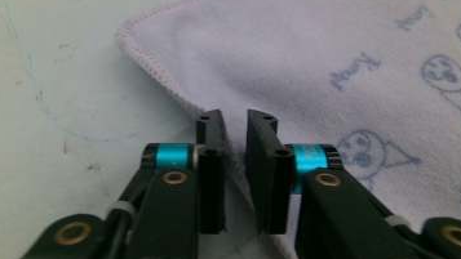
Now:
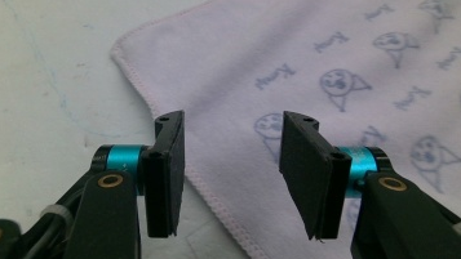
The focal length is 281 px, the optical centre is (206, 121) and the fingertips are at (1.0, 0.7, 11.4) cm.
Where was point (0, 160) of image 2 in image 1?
out of view
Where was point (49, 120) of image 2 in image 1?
[21, 117]
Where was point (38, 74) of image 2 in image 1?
[10, 56]
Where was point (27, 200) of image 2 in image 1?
out of view
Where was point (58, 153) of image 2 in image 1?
[30, 162]
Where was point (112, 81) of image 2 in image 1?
[103, 68]
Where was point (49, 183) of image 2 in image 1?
[16, 201]
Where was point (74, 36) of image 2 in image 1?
[58, 9]
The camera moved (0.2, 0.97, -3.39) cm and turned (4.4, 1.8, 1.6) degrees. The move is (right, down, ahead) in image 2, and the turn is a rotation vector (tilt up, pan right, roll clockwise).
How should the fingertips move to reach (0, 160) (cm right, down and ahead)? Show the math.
Match in image 1: out of view, so can't triangulate
Estimated depth ≈ 13.5 cm
Right of the camera = (x - centre x) * depth / focal length = (0 - 206) * 13.5 / 281 = -9.9 cm
Down from the camera = (y - centre y) * depth / focal length = (160 - 121) * 13.5 / 281 = 1.9 cm
From the fingertips = (right, down, depth) - fingertips = (-9.9, 1.9, 13.5) - (1.0, 0.7, 11.4) = (-10.9, 1.2, 2.1) cm
Would closing now pinch that exact spot? no
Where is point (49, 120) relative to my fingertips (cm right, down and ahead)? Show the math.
Match in image 1: (21, 117)
Lens distortion: small
With the camera's turn undone = (21, 117) rotated by (-4.4, -1.8, -1.6) degrees = (8, 144)
Shift in x = 8 - 49 = -41 px
Pixels from centre = 8 - 206 = -198 px
Depth = (focal length * move right - pixels from centre * move ahead) / shift = (281 * 0.2 - (-198) * (-3.39)) / (-41) = (56.2 - 671.22) / (-41) = -615.02 / (-41) = 15.0 cm
Right of the camera = (x - centre x) * depth / focal length = (49 - 206) * 15.0 / 281 = -8.4 cm
Down from the camera = (y - centre y) * depth / focal length = (120 - 121) * 15.0 / 281 = -0.1 cm
From the fingertips = (right, down, depth) - fingertips = (-8.4, -0.1, 15.0) - (1.0, 0.7, 11.4) = (-9.4, -0.8, 3.6) cm
Would closing now pinch that exact spot? no
